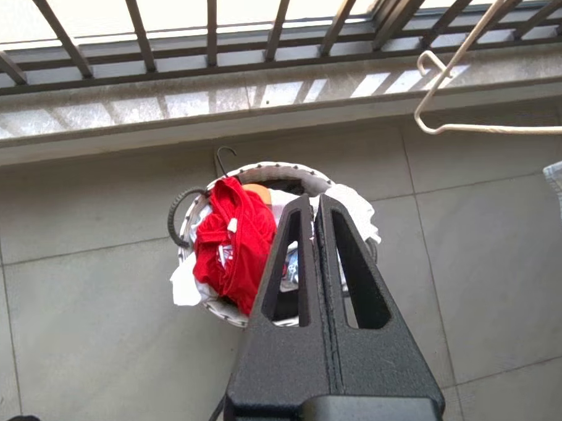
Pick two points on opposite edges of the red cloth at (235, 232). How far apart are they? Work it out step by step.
True size ≈ 21.4 cm
Edges: (217, 292), (248, 191)
Apparent size = sqrt((248 - 217)^2 + (292 - 191)^2) = 106 px
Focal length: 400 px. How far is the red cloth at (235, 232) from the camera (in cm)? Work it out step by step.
Depth = focal length * true size / apparent size = 400 * 21.4 / 106 = 80.8 cm
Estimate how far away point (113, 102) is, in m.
0.93
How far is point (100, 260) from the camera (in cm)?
114.9
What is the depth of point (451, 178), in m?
1.37
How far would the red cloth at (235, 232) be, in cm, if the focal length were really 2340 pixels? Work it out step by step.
Depth = focal length * true size / apparent size = 2340 * 21.4 / 106 = 472.4 cm
